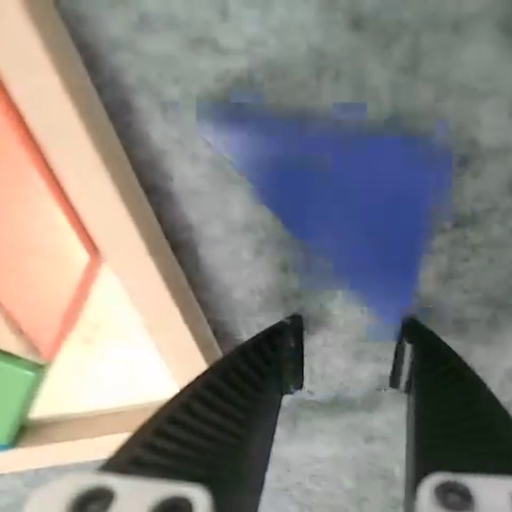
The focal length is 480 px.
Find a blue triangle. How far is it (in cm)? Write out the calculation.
Location: (357, 191)
Opposite edges: (287, 227), (386, 130)
Size in pixels = sqrt((386 - 287)**2 + (227 - 130)**2) = 139 px
Physical size ~ 3.0 cm
Depth = focal length * physical size / size in pixels = 480 * 3.0 / 139 = 10.4 cm
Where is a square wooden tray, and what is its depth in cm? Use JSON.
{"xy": [37, 64], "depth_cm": 8.0}
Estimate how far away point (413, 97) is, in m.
0.087
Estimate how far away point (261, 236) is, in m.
0.107
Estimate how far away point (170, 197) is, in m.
0.101
